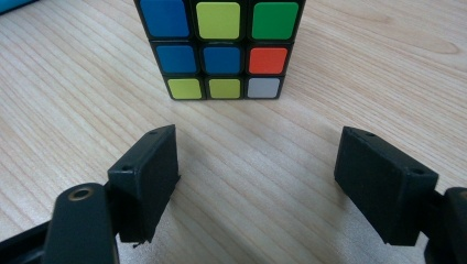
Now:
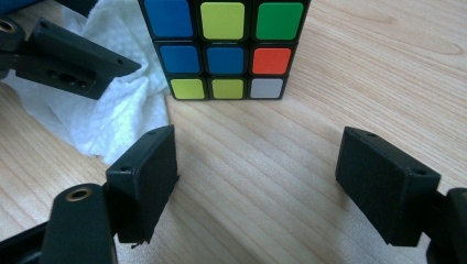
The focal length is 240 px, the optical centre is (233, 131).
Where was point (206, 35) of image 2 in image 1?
[202, 35]
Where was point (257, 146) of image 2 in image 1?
[254, 146]
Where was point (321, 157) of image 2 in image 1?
[317, 156]
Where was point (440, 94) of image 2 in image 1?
[436, 93]
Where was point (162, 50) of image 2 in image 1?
[158, 50]
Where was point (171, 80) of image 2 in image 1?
[168, 80]
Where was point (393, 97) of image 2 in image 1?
[390, 96]
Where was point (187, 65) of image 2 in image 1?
[184, 65]
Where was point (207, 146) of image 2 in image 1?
[204, 146]
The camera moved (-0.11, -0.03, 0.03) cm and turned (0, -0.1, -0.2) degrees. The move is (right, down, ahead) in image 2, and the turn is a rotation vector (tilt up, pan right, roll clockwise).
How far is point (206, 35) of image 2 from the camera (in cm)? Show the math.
Match in image 1: (202, 35)
Lens distortion: small
Corrected for the turn = (202, 35) rotated by (0, 0.1, 0.2) degrees = (203, 35)
Shift in x = 203 - 206 = -3 px, too small to triangulate
Depth by eye ~ 8.7 cm
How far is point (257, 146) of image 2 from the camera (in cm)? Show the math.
Match in image 1: (254, 146)
Lens distortion: small
Corrected for the turn = (254, 146) rotated by (0, 0.1, 0.2) degrees = (254, 146)
Shift in x = 254 - 257 = -3 px, too small to triangulate
Depth by eye ~ 11.0 cm
